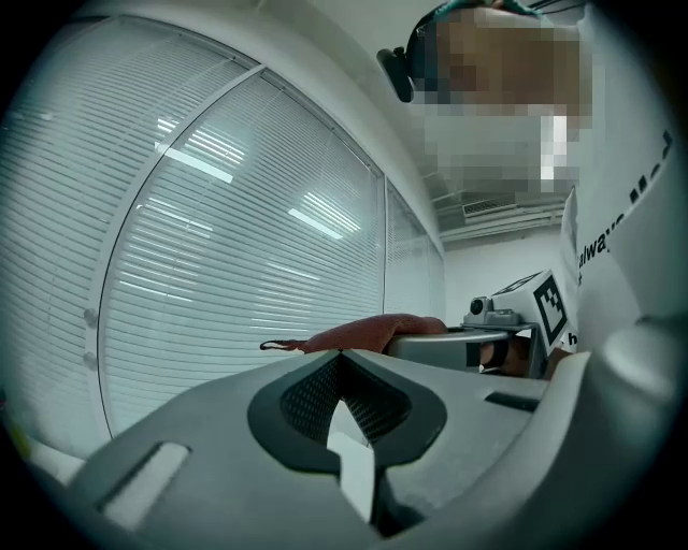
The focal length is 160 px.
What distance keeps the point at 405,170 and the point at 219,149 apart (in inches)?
69.50

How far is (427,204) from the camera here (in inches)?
81.72

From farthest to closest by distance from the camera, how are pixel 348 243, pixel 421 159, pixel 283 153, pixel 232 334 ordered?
pixel 421 159
pixel 348 243
pixel 283 153
pixel 232 334

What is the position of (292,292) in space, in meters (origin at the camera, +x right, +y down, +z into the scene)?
(-0.181, 0.066, 0.547)

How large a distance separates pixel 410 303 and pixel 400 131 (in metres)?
2.00

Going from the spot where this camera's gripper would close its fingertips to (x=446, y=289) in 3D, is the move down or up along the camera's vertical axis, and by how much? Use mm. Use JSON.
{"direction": "down", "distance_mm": 208}

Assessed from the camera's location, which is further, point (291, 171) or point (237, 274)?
point (291, 171)

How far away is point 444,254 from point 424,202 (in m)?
1.14

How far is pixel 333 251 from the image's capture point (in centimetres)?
69.9

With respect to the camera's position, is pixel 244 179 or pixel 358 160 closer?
pixel 244 179

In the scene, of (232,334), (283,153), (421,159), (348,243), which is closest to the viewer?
(232,334)

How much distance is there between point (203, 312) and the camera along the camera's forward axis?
1.118 ft

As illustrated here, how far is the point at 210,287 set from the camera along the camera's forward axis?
0.36 m

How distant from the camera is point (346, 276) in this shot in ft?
2.43

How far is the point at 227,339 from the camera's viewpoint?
37.8cm

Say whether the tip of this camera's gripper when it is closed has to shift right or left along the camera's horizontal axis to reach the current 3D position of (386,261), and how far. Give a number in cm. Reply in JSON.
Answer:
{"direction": "right", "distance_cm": 25.0}

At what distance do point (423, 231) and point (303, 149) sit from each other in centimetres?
155.4

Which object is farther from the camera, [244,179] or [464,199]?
[464,199]

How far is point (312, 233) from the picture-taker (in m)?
0.63

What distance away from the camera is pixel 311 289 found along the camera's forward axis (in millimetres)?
602

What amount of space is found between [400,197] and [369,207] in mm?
574

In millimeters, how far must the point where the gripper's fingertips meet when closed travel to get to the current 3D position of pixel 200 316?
448

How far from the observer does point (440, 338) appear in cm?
11.7

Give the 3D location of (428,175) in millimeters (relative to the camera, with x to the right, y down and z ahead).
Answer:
(1255, -1483, 2072)

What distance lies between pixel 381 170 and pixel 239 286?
1191 mm

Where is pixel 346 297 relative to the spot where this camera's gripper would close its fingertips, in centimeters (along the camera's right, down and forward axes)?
(-0.1, 5.3, 61.9)

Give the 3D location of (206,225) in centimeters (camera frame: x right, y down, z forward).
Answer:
(-38.0, -13.5, 35.8)
